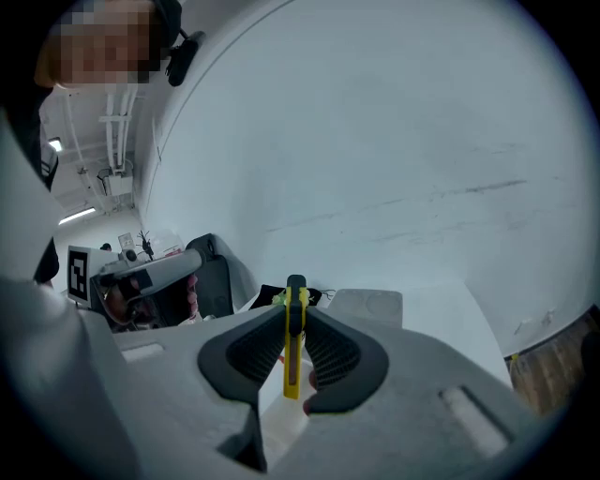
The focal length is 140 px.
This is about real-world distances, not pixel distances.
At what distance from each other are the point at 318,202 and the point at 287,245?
0.728 ft

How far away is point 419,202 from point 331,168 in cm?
28.3

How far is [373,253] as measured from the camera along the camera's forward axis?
1.411 feet

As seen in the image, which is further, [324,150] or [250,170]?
[250,170]

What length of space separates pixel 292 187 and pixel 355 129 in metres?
0.279

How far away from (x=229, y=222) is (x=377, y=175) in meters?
0.708

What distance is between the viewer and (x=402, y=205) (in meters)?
0.350

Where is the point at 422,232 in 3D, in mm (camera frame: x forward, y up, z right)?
(341, 15, 371)

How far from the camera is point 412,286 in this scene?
39.3cm

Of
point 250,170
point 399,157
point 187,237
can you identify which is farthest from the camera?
point 187,237

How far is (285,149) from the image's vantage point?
45.6 cm

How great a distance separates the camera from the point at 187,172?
79.2cm

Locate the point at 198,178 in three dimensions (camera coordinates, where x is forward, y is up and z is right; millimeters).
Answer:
(747, 375, -624)

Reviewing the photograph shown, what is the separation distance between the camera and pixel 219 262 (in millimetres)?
762

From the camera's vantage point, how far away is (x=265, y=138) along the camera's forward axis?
1.550 feet

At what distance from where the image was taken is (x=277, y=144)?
0.463m

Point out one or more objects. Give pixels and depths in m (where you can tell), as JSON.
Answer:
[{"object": "white box", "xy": [278, 416]}, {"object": "lid", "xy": [368, 305], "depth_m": 0.333}]

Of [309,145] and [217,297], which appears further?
[217,297]
